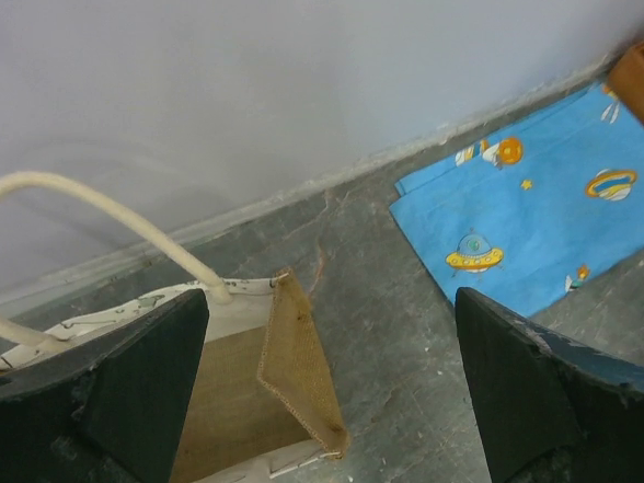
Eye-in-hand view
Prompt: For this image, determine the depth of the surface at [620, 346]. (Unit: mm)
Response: The camera is 392 mm from the surface at [620, 346].

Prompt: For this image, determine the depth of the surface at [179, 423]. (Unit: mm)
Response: The camera is 124 mm from the surface at [179, 423].

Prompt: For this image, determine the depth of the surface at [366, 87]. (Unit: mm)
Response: The camera is 356 mm from the surface at [366, 87].

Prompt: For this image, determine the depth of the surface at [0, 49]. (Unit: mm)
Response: The camera is 220 mm from the surface at [0, 49].

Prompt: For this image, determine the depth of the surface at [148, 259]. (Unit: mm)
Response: The camera is 451 mm from the surface at [148, 259].

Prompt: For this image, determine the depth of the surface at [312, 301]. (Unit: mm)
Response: The camera is 425 mm from the surface at [312, 301].

